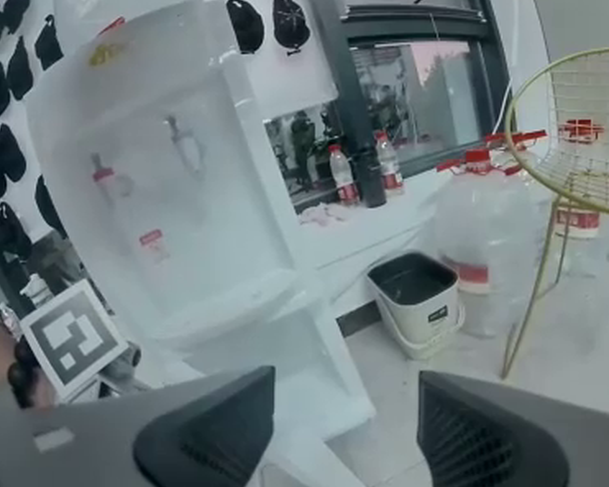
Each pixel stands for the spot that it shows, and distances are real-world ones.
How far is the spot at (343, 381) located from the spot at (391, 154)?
Approx. 69.1 centimetres.

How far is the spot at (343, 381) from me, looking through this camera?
Approx. 51.6 centimetres.

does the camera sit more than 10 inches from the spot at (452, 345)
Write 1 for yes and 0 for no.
1

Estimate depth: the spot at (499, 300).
Approx. 53.2 centimetres.

